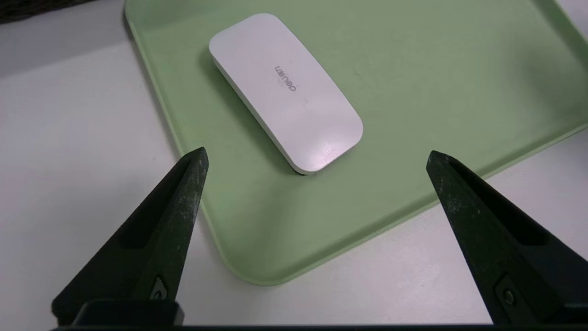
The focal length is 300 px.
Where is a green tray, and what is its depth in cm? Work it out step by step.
Pixel: (458, 72)
Opposite edges: (176, 142), (553, 142)
Apparent size = 553 − 176 = 377 px
Actual size ≈ 31.6 cm
Depth = focal length × actual size ÷ apparent size = 300 × 31.6 ÷ 377 = 25.1 cm
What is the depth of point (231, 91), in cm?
23.8
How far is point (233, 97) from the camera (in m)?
0.24
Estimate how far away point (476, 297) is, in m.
0.22
